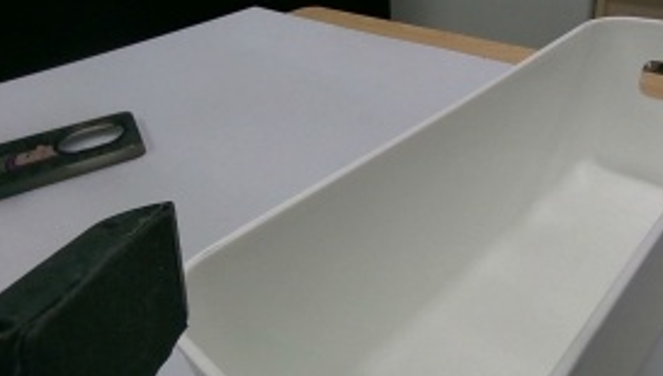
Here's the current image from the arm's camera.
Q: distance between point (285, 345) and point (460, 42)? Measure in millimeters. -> About 504 mm apart.
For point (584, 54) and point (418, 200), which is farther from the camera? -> The farther one is point (584, 54).
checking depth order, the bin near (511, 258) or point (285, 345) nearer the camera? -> Looks like point (285, 345).
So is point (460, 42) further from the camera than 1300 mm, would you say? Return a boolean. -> False
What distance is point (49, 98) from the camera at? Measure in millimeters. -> The camera is 563 mm from point (49, 98).
